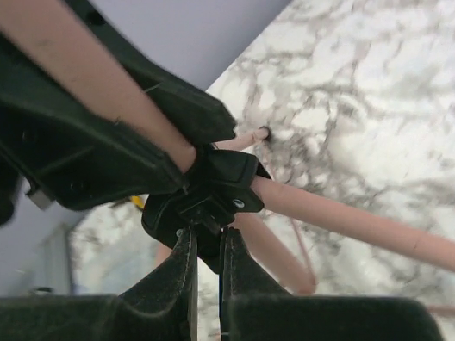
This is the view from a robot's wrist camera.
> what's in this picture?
a close-up of pinkish tubes joined by black connector parts, with black gripper fingers at the bottom and a white, dark-veined marble-look surface behind.
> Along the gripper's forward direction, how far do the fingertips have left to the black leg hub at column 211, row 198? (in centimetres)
Roughly 0.8 cm
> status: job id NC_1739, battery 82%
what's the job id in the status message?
it's NC_1739
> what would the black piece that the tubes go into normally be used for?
it's normally used to hold the tubes together.
